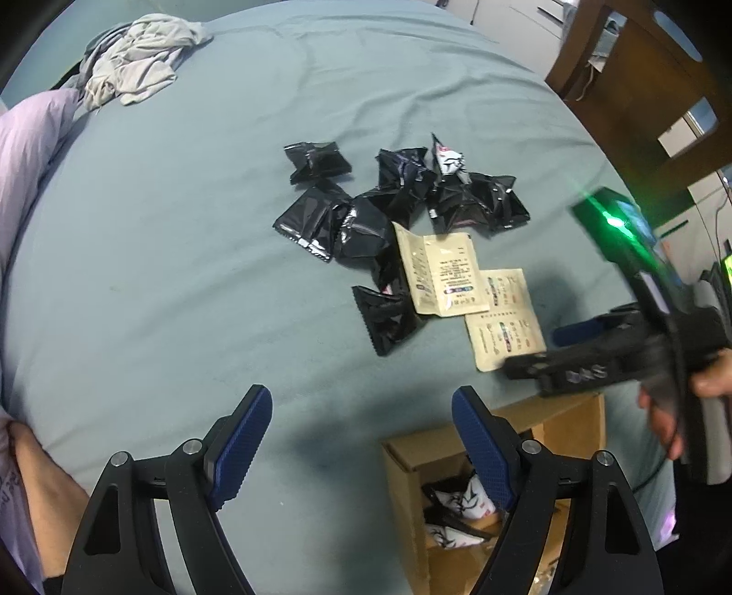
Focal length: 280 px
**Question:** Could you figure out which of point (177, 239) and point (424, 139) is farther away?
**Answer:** Point (424, 139)

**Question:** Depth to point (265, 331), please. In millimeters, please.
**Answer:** 225 millimetres

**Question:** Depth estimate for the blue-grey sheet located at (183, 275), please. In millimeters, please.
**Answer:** 226 millimetres

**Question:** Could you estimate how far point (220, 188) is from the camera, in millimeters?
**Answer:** 249 millimetres

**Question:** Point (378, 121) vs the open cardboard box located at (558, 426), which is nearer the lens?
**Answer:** The open cardboard box located at (558, 426)

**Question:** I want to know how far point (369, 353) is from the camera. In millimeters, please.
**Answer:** 231 millimetres

